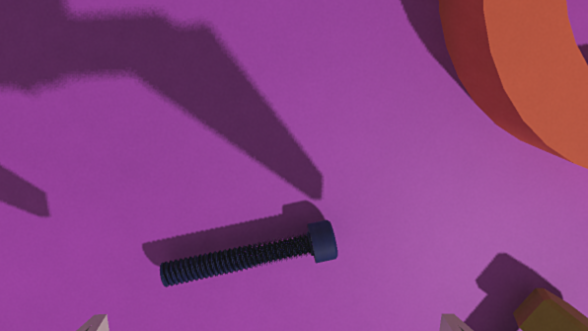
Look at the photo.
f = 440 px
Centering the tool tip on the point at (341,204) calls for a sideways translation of 2.2 cm right.
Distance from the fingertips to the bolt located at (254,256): 2.8 cm.
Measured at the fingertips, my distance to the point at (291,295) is 4.0 cm.
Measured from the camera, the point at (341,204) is 14.0 cm away.
